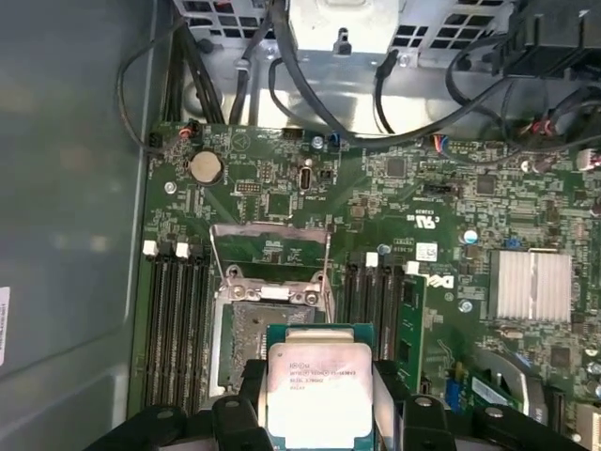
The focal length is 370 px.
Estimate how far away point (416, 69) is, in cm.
25.8
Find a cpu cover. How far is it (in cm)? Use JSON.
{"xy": [274, 292], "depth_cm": 22.9}
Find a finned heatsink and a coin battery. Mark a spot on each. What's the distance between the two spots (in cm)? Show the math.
Finned heatsink: pixel (530, 286), depth ≈ 22.4 cm
Coin battery: pixel (204, 166), depth ≈ 23.9 cm
Offset across the image ≈ 21.4 cm
Depth offset = 23.9 − 22.4 = 1.5 cm
Straight-line distance = √(offset across the image² + depth offset²) = √(21.4² + 1.5²) = 21.5 cm
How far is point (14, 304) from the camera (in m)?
0.144
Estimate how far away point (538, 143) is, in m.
0.232
